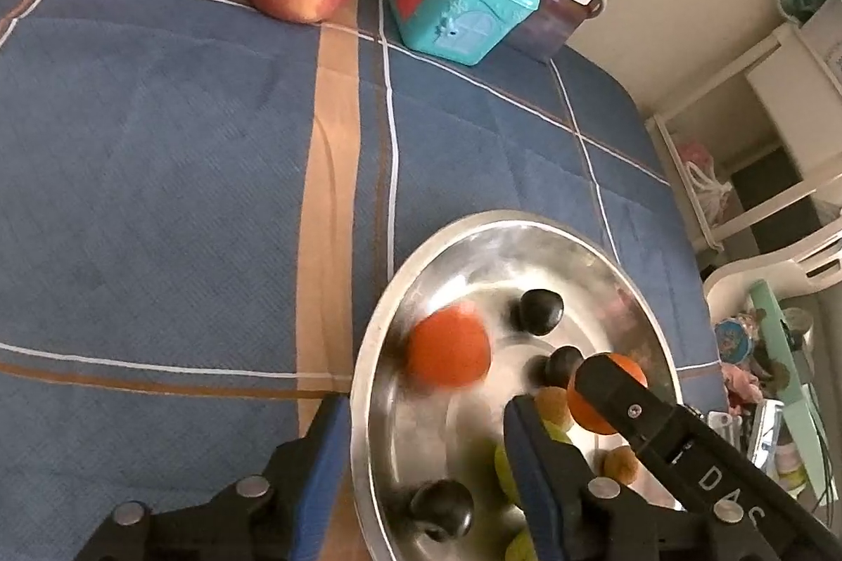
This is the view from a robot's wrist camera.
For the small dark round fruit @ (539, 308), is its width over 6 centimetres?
No.
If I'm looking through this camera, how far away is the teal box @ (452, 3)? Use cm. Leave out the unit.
23.9
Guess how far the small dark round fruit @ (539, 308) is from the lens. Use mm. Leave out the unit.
227
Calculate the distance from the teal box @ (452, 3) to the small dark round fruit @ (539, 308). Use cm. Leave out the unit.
20.4
